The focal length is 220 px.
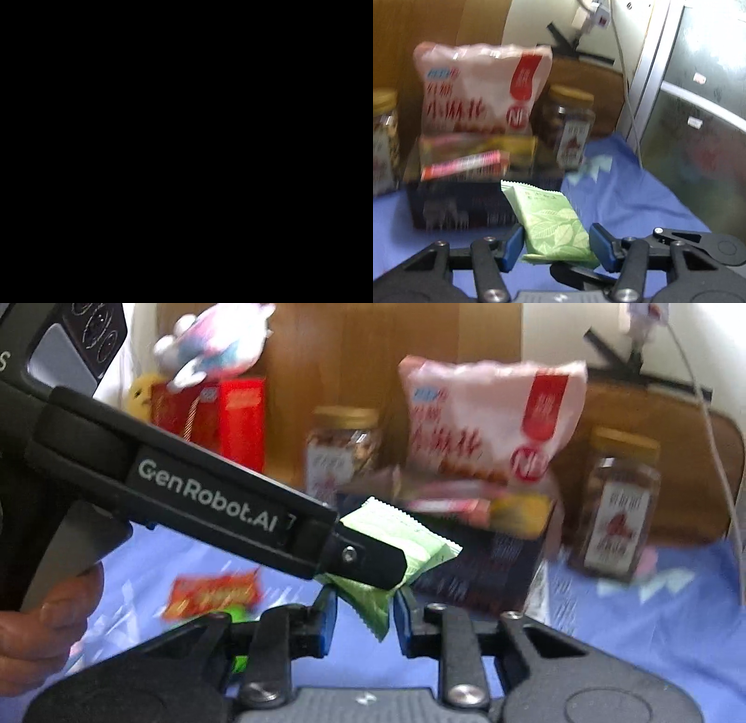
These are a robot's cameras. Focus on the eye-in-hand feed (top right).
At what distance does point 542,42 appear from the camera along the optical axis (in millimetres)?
422

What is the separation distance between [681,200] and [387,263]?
646 millimetres

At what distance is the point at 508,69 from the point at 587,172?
260 millimetres

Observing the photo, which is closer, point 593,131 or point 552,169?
point 552,169

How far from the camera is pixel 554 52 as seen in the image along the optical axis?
1.454ft

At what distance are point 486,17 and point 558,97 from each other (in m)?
0.20

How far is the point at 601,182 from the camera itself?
435 mm

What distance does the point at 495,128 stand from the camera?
355 millimetres

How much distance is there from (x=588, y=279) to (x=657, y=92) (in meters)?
0.57

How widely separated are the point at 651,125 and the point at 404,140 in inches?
23.99

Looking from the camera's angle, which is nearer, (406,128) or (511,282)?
(511,282)

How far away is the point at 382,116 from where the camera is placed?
24.3 centimetres

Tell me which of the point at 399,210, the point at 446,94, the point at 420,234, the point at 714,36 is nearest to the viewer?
the point at 420,234

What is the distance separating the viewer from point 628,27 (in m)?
0.53

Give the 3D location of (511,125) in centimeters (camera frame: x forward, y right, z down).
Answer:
(36.7, -7.9, -4.5)

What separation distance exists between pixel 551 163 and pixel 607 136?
0.36m

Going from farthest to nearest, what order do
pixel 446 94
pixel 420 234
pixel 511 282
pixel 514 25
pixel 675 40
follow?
pixel 675 40 → pixel 514 25 → pixel 446 94 → pixel 420 234 → pixel 511 282

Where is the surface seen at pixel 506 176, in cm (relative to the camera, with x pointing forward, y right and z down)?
(25.7, -6.2, 2.9)

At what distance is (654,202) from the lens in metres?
0.42

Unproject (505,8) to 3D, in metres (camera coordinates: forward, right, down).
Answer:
(0.344, -0.098, -0.267)

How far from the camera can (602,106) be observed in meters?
0.58

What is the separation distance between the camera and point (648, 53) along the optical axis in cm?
57.3

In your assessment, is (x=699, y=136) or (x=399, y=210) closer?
(x=399, y=210)
